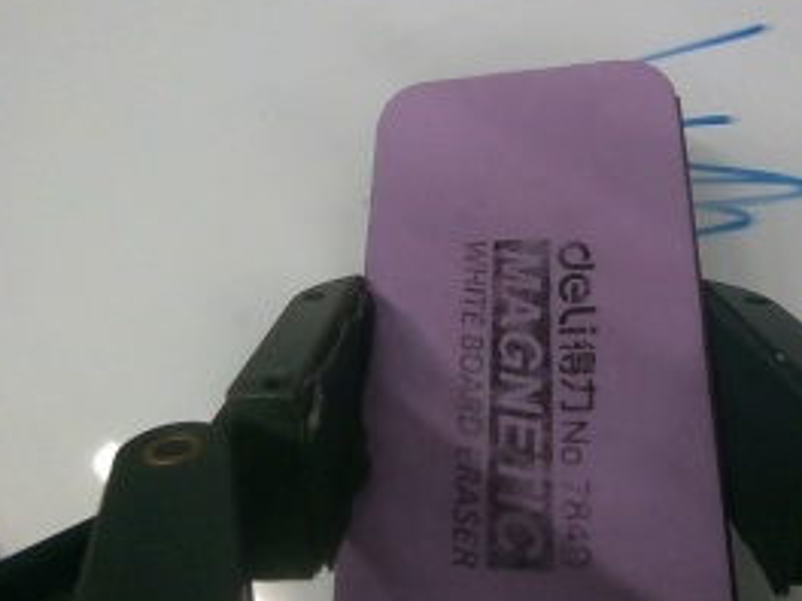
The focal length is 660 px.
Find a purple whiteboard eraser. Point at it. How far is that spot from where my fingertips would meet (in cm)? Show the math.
Where the fingertips would meet: pixel (512, 335), depth ≈ 11.2 cm
Purple whiteboard eraser: pixel (536, 547), depth ≈ 7.6 cm
Forward = object depth − fingertip depth = 7.6 − 11.2 = -3.6 cm
Right of the fingertips ≈ 0.0 cm
Down from the fingertips ≈ 2.3 cm
Total distance = √(forward² + right² + down²) = √((-3.6)² + 0.0² + 2.3²) = 4.3 cm
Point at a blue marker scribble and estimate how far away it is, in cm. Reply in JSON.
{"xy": [773, 186], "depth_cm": 12.8}
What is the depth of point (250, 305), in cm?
13.8
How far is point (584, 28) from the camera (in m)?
0.150
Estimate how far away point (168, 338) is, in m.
0.139
